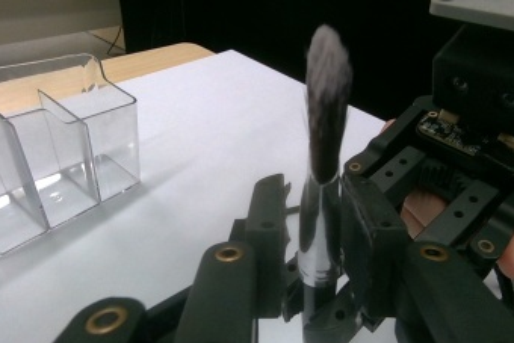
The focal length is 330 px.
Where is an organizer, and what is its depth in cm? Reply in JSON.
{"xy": [50, 133], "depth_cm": 20.4}
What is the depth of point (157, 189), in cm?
30.2
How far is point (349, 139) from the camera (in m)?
0.448
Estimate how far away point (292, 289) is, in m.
0.113
